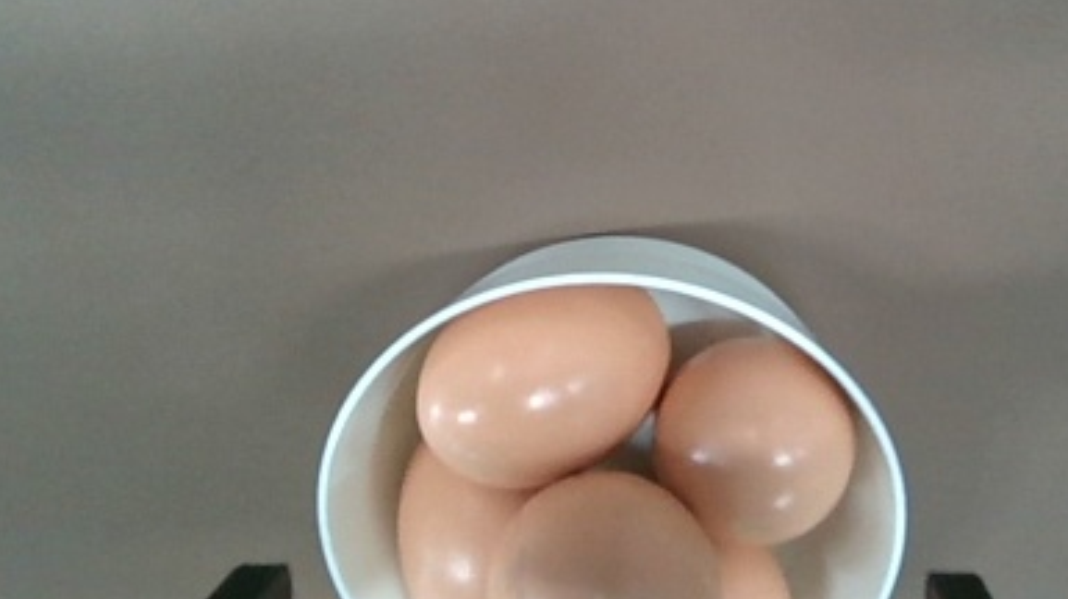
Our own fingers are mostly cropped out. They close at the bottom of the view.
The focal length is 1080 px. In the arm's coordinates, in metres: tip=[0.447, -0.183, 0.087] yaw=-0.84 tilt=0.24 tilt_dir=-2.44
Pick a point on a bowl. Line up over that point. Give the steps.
Bowl: pixel (839, 567)
Spot straight below the gripper: (633, 409)
Offset right in the image: about 0.043 m
Offset up in the image: about -0.044 m
Image right, in the arm's axes = (cos(yaw), sin(yaw)) = (cos(-0.84), sin(-0.84)) = (0.667, -0.745)
Image up, in the arm's axes = (-sin(yaw), cos(yaw)) = (0.745, 0.667)
Move = offset right * image right + offset up * image up = 0.043 * (0.667, -0.745) + (-0.044) * (0.745, 0.667) = (-0.004, -0.061) m
Goal = tip + move = (0.447, -0.183) + (-0.004, -0.061) = (0.443, -0.244) m
Length of the move = sqrt((-0.004)^2 + (-0.061)^2) = 0.061 m
Lined up before moving (within 0.02 m)? 0.061 >= 0.02, so no
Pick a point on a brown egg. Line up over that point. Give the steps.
Brown egg: pixel (536, 381)
Spot straight below the gripper: (633, 409)
Offset right in the image: about -0.018 m
Offset up in the image: about 0.010 m
Image right, in the arm's axes = (cos(yaw), sin(yaw)) = (cos(-0.84), sin(-0.84)) = (0.667, -0.745)
Image up, in the arm's axes = (-sin(yaw), cos(yaw)) = (0.745, 0.667)
Move = offset right * image right + offset up * image up = -0.018 * (0.667, -0.745) + 0.010 * (0.745, 0.667) = (-0.005, 0.020) m
Goal = tip + move = (0.447, -0.183) + (-0.005, 0.020) = (0.442, -0.163) m
Length of the move = sqrt((-0.005)^2 + 0.020^2) = 0.021 m
Lined up before moving (within 0.02 m)? 0.021 >= 0.02, so no
